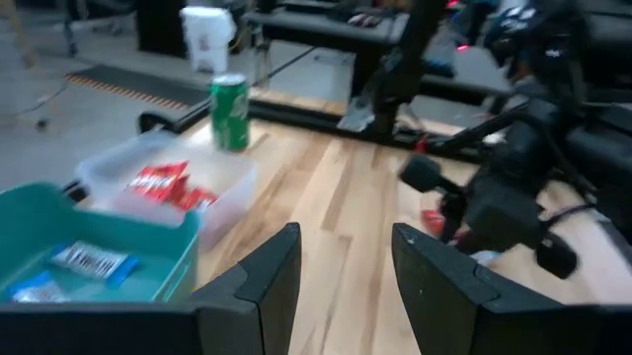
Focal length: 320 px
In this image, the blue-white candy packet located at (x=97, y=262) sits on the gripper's left.
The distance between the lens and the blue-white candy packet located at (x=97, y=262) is 33 centimeters.
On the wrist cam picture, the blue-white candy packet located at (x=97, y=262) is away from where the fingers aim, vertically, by 14 centimeters down.
